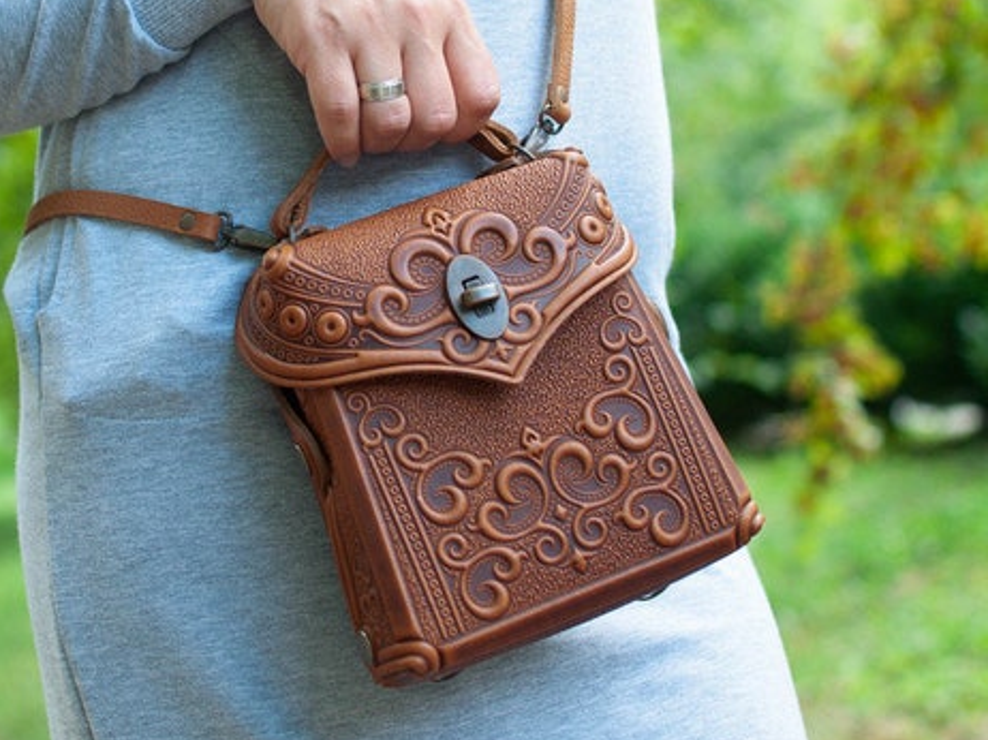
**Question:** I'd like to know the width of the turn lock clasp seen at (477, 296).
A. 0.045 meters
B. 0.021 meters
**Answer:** B. 0.021 meters

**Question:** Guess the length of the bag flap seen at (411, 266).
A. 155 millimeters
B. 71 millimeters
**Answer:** A. 155 millimeters

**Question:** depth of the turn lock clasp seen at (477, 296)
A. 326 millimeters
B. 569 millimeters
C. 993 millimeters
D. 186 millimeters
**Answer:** C. 993 millimeters

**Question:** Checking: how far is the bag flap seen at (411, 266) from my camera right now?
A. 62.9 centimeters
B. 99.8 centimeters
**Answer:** B. 99.8 centimeters

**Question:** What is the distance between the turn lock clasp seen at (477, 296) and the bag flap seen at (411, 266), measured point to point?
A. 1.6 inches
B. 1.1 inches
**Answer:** B. 1.1 inches

